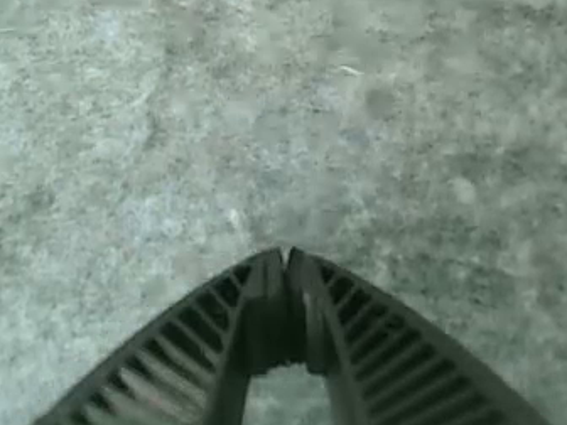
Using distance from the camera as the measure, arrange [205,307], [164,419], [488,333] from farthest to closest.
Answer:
[488,333]
[205,307]
[164,419]

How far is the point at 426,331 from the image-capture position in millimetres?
105

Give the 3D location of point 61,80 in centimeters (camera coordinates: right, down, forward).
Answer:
(-4.8, -2.9, 16.9)

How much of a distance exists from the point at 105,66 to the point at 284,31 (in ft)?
0.132

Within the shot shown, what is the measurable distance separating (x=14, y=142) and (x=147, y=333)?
0.243 feet

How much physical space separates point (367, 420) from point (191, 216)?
0.266ft

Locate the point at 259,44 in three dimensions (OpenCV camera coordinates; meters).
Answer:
(-0.006, -0.038, 0.169)

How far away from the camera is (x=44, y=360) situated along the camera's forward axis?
157 mm

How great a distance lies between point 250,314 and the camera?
4.54 inches

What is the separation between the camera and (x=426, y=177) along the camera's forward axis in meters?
0.162

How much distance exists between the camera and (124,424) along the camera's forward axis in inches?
3.60

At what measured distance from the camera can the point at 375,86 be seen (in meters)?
0.166

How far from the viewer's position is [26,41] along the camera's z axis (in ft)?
0.560

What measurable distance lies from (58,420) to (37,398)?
0.222ft

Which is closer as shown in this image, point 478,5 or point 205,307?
point 205,307

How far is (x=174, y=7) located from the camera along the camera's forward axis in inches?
6.75

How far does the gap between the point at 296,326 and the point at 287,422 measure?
41mm

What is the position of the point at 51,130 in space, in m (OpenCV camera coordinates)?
(-0.050, -0.018, 0.166)

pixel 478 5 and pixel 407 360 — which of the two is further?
pixel 478 5

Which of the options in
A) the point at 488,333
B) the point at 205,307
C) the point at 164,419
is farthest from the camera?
the point at 488,333

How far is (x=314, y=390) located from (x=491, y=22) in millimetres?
90

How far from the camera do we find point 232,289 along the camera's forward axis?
0.399 ft

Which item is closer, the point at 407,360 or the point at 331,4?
the point at 407,360
